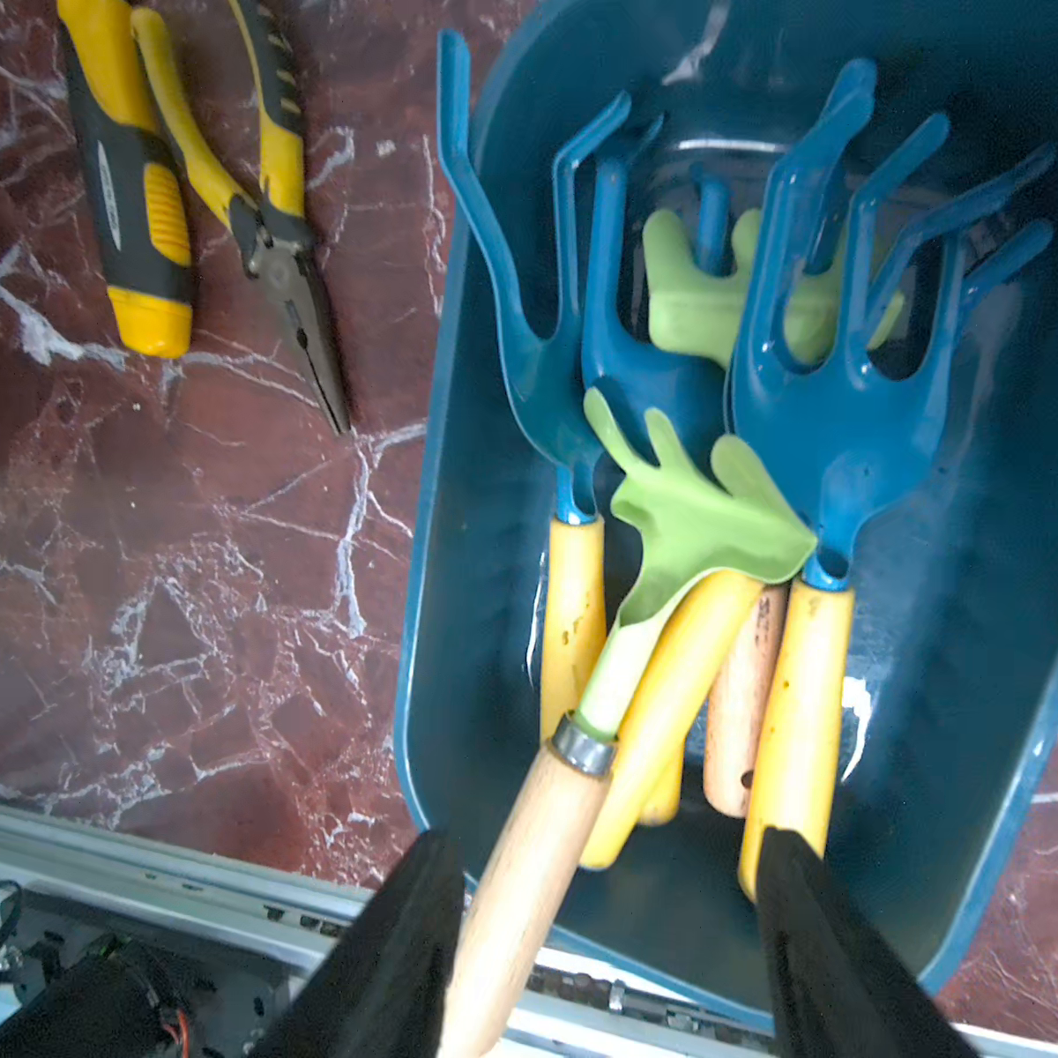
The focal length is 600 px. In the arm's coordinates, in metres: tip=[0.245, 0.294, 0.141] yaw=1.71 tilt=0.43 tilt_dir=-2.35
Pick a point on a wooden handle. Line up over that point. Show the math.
Wooden handle: pixel (746, 674)
Going straight down, the gripper lands at: (684, 667)
Offset right in the picture: about 0.017 m
Offset up in the picture: about -0.008 m
Picture right, in the arm's axes = (cos(yaw), sin(yaw)) = (cos(1.71), sin(1.71)) = (-0.139, 0.990)
Picture up, in the arm's axes = (-sin(yaw), cos(yaw)) = (-0.990, -0.139)
Move = offset right * picture right + offset up * picture up = 0.017 * (-0.139, 0.990) + (-0.008) * (-0.990, -0.139) = (0.006, 0.018) m
Goal = tip + move = (0.245, 0.294) + (0.006, 0.018) = (0.251, 0.312) m
Distance to move = sqrt(0.006^2 + 0.018^2) = 0.019 m
Lined up already (within 0.02 m)? 0.019 < 0.02, so yes
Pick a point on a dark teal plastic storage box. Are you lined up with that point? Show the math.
Dark teal plastic storage box: pixel (987, 563)
Going straight down, the gripper lands at: (684, 667)
Offset right in the picture: about 0.084 m
Offset up in the picture: about 0.029 m
Picture right, in the arm's axes = (cos(yaw), sin(yaw)) = (cos(1.71), sin(1.71)) = (-0.139, 0.990)
Picture up, in the arm's axes = (-sin(yaw), cos(yaw)) = (-0.990, -0.139)
Move = offset right * picture right + offset up * picture up = 0.084 * (-0.139, 0.990) + 0.029 * (-0.990, -0.139) = (-0.040, 0.079) m
Goal = tip + move = (0.245, 0.294) + (-0.040, 0.079) = (0.205, 0.373) m
Distance to move = sqrt((-0.040)^2 + 0.079^2) = 0.089 m
Lined up (within 0.02 m)? 0.089 >= 0.02, so no
